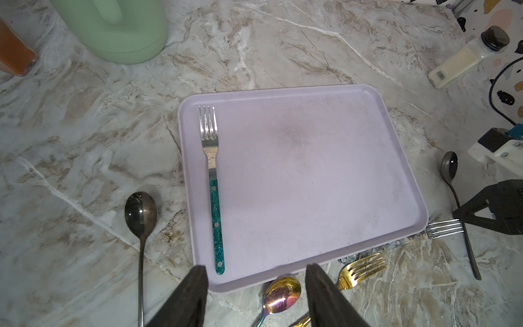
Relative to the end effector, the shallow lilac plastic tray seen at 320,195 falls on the right.
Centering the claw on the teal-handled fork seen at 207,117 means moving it 8.0 centimetres to the left and 2.5 centimetres up.
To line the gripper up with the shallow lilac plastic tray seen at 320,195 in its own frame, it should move 9.8 centimetres to the right and 7.9 centimetres down.
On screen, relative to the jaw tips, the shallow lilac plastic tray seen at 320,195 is higher.
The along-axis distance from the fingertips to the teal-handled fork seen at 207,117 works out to 22.8 centimetres.
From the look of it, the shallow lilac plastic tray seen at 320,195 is 29.0 centimetres from the camera.
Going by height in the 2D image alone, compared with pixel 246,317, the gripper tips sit higher.
